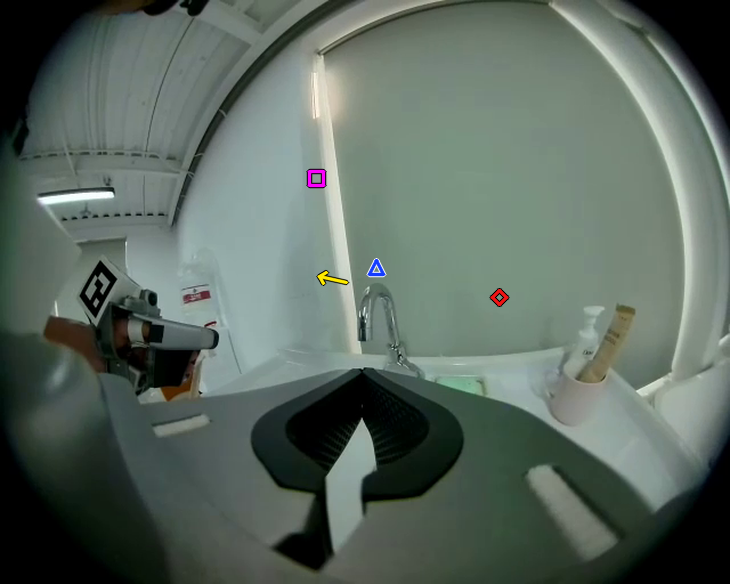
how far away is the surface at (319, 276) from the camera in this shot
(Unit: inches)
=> 21.4 in.
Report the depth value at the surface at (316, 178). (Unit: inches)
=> 22.0 in.
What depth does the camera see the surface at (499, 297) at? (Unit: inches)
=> 17.2 in.
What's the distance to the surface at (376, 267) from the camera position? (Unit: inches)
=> 23.6 in.
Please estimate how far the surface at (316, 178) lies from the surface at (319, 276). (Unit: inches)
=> 14.4 in.
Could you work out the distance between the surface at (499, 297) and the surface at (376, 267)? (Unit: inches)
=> 15.9 in.
